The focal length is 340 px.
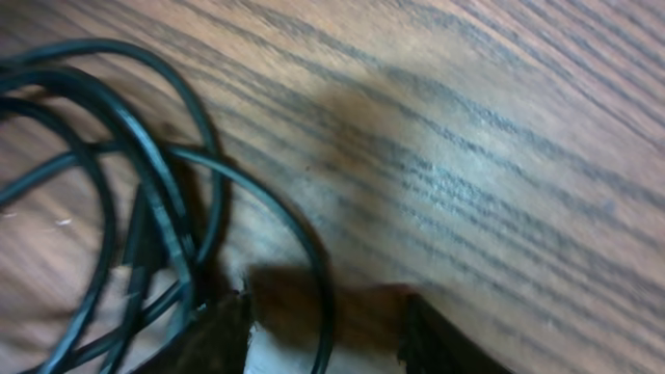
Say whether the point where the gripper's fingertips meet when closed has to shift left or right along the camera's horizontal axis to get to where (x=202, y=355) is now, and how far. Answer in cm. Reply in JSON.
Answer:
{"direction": "left", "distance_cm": 2.3}

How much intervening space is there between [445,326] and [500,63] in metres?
0.07

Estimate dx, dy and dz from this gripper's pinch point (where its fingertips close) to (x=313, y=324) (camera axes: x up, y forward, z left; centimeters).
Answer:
(-0.7, 0.7, 0.5)

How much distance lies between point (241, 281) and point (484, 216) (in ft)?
0.25

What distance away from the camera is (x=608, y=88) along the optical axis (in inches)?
3.63

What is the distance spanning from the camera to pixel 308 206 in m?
0.10

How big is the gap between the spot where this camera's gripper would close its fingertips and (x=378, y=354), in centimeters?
2.2

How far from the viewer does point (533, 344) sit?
9.6 cm

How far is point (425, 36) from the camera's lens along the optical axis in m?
0.10

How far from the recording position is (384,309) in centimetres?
10.0

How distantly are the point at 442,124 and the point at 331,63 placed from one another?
0.120 ft

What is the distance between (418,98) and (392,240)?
0.04 meters

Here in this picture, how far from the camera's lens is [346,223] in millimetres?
100

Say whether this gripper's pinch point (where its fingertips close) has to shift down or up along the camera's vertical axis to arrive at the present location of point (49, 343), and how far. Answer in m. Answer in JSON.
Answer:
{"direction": "down", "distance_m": 0.018}

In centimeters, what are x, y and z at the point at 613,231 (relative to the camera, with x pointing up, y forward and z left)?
(-1.3, 9.3, -7.9)

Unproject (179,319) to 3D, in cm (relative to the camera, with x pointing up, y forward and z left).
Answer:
(-4.0, 10.0, 4.5)

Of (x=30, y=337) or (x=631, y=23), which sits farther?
(x=30, y=337)

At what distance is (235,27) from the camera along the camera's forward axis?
10.2 centimetres

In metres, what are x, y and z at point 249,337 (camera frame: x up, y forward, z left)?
(-0.044, 0.096, 0.023)

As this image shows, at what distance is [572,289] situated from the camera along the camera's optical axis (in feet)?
0.31

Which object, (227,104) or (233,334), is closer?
(233,334)

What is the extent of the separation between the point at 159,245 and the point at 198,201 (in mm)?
17

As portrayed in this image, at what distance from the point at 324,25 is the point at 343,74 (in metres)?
0.02

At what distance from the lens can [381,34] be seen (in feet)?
0.32

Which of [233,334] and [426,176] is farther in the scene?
[426,176]
